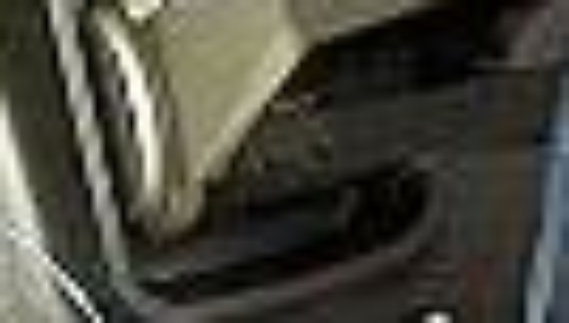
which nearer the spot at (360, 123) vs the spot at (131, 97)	The spot at (360, 123).
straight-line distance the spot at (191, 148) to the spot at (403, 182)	203 mm.
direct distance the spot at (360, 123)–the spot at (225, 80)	58 mm.
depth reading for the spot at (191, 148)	320 mm.
